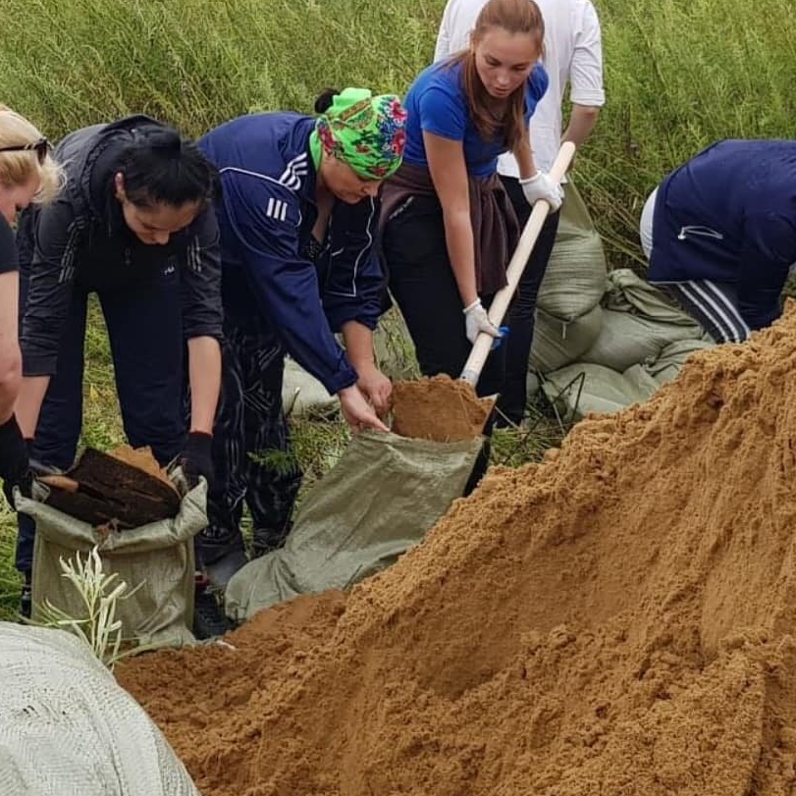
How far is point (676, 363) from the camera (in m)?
4.445
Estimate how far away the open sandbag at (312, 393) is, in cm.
433.2
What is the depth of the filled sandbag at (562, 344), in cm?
445.3
